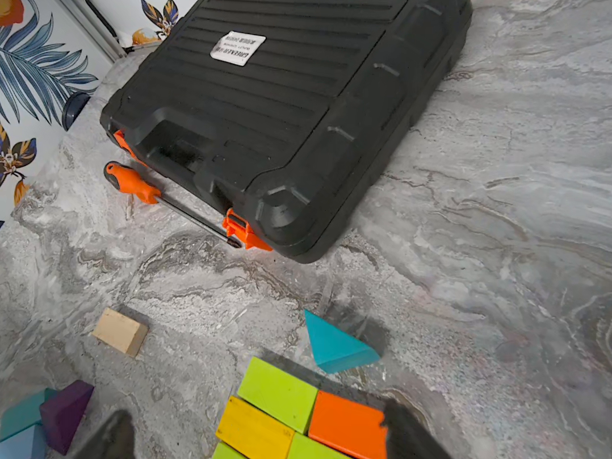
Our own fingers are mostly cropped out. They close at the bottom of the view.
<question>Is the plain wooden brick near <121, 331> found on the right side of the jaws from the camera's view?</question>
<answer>no</answer>
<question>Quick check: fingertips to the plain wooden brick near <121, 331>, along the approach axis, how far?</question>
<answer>0.228m</answer>
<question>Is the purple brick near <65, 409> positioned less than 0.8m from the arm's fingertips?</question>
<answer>yes</answer>
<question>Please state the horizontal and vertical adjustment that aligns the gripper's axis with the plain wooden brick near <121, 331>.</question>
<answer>left by 0.142m, down by 0.180m</answer>
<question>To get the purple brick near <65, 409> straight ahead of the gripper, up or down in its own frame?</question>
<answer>down</answer>
